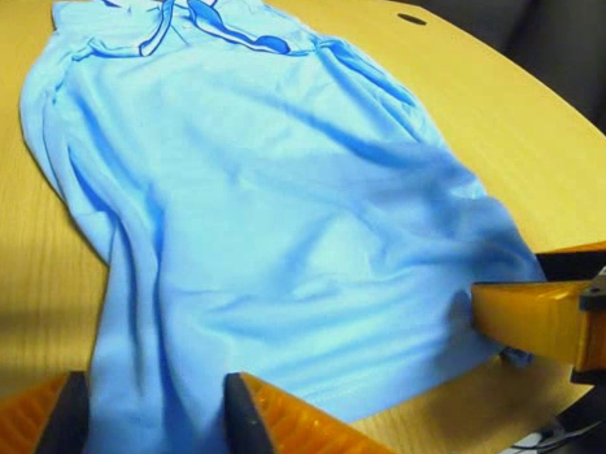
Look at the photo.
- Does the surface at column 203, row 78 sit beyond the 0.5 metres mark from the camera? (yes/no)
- No
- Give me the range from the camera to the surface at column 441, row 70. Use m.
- 0.473 metres
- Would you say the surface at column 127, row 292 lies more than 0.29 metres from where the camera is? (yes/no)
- No
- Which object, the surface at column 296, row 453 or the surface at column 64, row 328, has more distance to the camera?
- The surface at column 64, row 328
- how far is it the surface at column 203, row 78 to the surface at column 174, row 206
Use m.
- 0.159 metres
